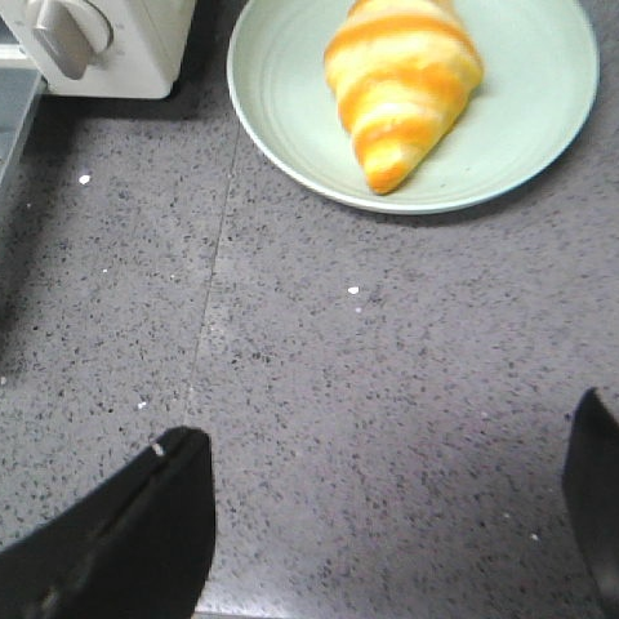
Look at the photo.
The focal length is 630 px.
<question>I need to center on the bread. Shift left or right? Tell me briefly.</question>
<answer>Going by the photo, right.</answer>
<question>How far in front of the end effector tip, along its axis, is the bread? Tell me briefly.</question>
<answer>I'd say 23.5 centimeters.</answer>
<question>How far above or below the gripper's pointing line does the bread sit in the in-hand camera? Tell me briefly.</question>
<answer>Jog 6.7 centimeters up.</answer>
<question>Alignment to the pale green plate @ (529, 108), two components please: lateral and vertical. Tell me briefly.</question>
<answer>8.1 centimeters right and 4.4 centimeters up.</answer>
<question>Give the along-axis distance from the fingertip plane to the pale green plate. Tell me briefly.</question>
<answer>26.4 centimeters along the approach axis.</answer>
